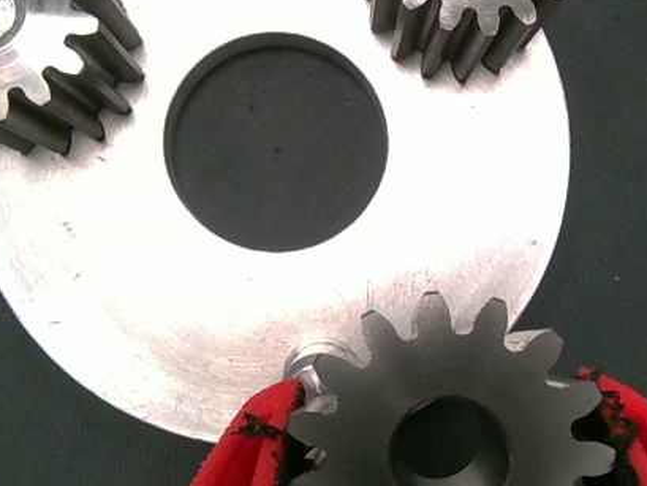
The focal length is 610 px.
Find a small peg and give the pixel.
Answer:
(312,383)

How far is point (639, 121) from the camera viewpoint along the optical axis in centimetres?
14.3

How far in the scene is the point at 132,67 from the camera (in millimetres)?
132

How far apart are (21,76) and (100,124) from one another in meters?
0.02

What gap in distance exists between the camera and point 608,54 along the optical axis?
14.4 centimetres

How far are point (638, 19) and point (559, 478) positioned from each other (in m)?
0.12

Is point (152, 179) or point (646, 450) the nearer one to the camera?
point (646, 450)

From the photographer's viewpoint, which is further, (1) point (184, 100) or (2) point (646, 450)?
(1) point (184, 100)

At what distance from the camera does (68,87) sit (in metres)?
0.12

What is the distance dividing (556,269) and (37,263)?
0.12 metres

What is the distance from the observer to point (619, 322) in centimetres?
14.0

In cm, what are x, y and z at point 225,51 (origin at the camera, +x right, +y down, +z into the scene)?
(-2.2, -4.4, 14.2)

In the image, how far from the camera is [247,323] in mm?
136

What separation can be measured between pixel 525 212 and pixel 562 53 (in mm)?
43

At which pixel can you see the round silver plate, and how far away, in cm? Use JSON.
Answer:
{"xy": [81, 295], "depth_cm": 13.7}

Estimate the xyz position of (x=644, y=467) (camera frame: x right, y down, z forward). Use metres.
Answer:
(0.040, 0.028, 0.071)

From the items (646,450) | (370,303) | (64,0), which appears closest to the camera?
(646,450)

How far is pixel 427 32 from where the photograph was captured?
0.12m

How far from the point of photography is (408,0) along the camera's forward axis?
11.2cm

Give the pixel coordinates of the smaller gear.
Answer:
(446,474)
